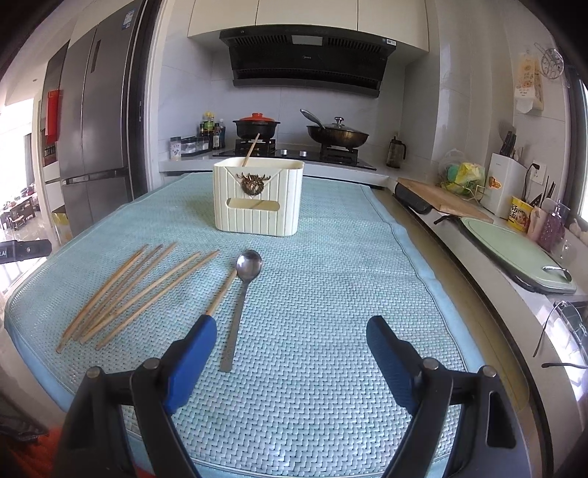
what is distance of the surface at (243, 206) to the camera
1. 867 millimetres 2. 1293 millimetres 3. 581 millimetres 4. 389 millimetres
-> 4
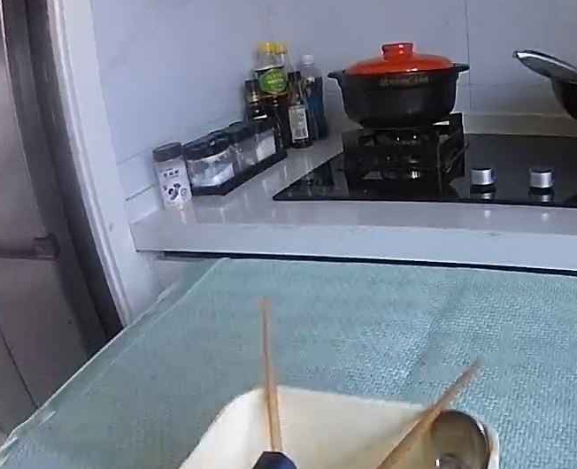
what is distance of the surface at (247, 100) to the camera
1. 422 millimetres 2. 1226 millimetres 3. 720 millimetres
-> 2
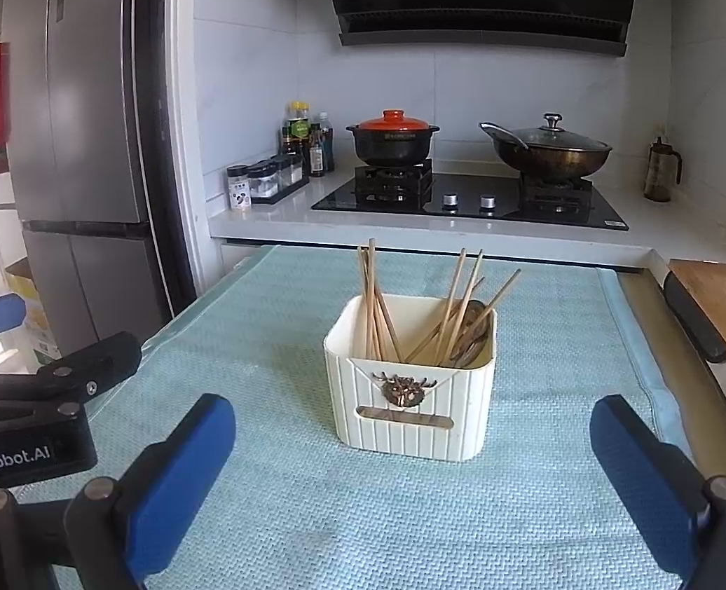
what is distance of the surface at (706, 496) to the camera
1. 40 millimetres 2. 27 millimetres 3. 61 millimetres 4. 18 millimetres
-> 3
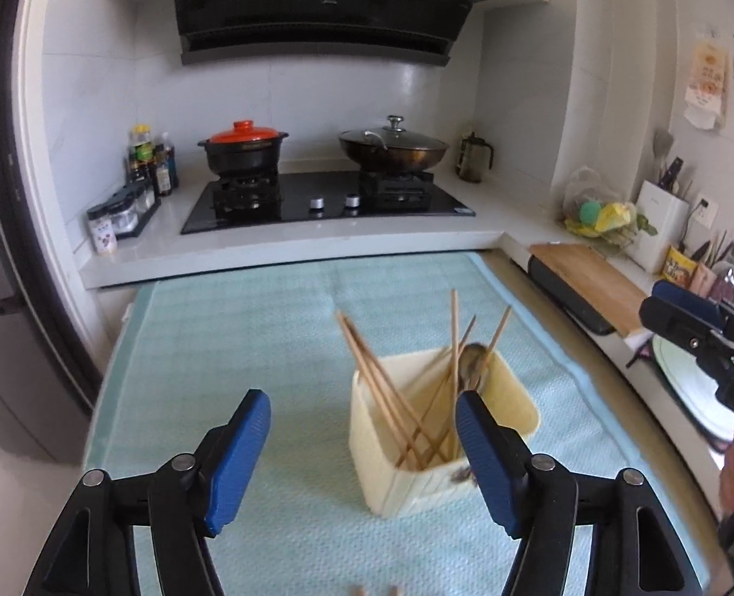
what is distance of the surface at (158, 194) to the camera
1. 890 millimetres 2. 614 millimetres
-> 1
